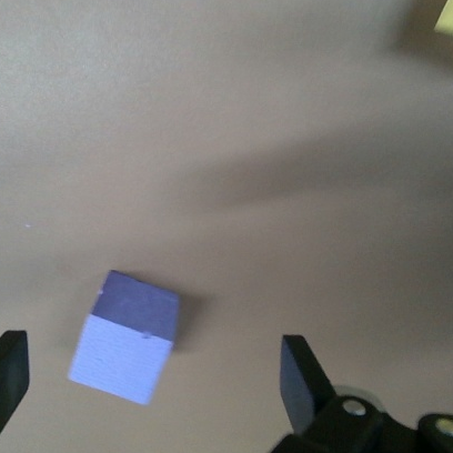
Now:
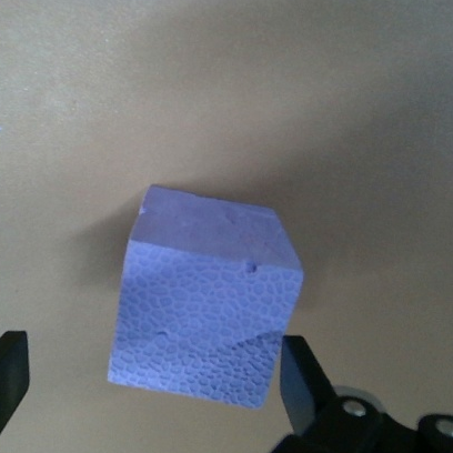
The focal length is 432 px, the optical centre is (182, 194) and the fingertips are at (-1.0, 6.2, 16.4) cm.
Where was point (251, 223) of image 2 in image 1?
[159, 305]
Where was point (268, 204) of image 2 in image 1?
[175, 290]
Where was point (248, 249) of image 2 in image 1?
[150, 324]
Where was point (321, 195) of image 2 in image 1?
[206, 290]
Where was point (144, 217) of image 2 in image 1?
[101, 297]
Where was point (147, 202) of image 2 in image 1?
[105, 285]
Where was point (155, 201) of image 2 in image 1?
[110, 284]
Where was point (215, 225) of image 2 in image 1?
[139, 305]
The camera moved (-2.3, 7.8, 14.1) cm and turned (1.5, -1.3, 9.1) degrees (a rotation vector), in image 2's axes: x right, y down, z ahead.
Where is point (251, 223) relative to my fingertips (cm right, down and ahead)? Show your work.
In image 1: (159, 305)
Lens distortion: small
Without the rotation = (159, 305) rotated by (-1.5, 1.3, -9.1) degrees = (188, 319)
Disparity in y = 319 - 223 = 96 px
Pixels from centre = 319 - 194 = 125 px
Depth = (focal length * move down - pixels from centre * move ahead) / disparity = (432 * 7.8 - 125 * 14.1) / 96 = (3369.6 - 1762.5) / 96 = 1607.1 / 96 = 16.7 cm
Right of the camera = (x - centre x) * depth / focal length = (251 - 182) * 16.7 / 432 = 2.7 cm
Down from the camera = (y - centre y) * depth / focal length = (223 - 194) * 16.7 / 432 = 1.1 cm
Offset = (right, down, depth) - fingertips = (2.7, 1.1, 16.7) - (-1.0, 6.2, 16.4) = (3.7, -5.1, 0.3) cm
Between the fingers? no
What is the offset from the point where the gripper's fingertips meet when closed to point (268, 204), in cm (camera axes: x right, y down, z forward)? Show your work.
In image 1: (175, 290)
Lens distortion: small
Without the rotation = (175, 290) rotated by (-1.5, 1.3, -9.1) degrees = (201, 301)
Disparity in y = 301 - 204 = 97 px
Pixels from centre = 301 - 194 = 107 px
Depth = (focal length * move down - pixels from centre * move ahead) / disparity = (432 * 7.8 - 107 * 14.1) / 97 = (3369.6 - 1508.7) / 97 = 1860.9 / 97 = 19.2 cm
Right of the camera = (x - centre x) * depth / focal length = (268 - 182) * 19.2 / 432 = 3.8 cm
Down from the camera = (y - centre y) * depth / focal length = (204 - 194) * 19.2 / 432 = 0.4 cm
Offset = (right, down, depth) - fingertips = (3.8, 0.4, 19.2) - (-1.0, 6.2, 16.4) = (4.8, -5.8, 2.8) cm
Between the fingers? no
